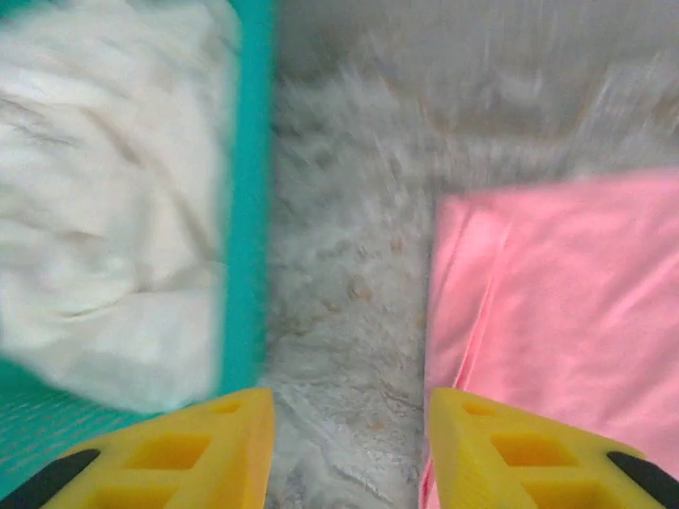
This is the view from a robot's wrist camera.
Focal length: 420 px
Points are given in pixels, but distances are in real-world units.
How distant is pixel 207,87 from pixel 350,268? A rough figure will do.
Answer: The distance is about 13 cm.
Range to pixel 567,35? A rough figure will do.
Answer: That's 25 cm.
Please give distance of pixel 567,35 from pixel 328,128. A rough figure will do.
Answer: Just about 15 cm.
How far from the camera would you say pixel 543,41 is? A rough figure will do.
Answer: The camera is 25 cm from pixel 543,41.
